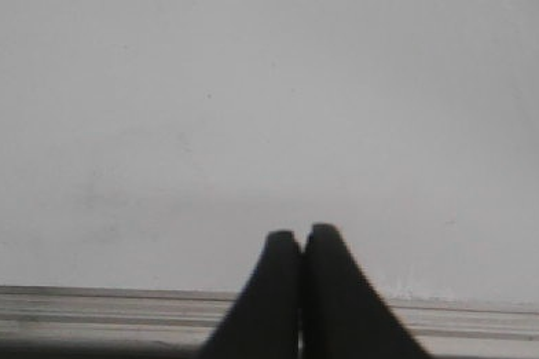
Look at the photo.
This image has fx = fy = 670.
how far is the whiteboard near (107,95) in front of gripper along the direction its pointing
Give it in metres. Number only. 0.14
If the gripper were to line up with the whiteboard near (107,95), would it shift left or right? left
